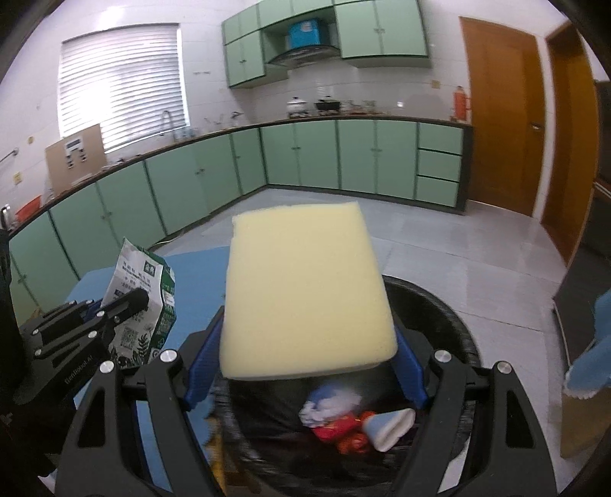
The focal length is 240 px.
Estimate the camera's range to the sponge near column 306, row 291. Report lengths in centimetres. 10.0
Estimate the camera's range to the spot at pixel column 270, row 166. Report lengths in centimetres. 246.9
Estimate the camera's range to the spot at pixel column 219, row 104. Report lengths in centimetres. 224.6
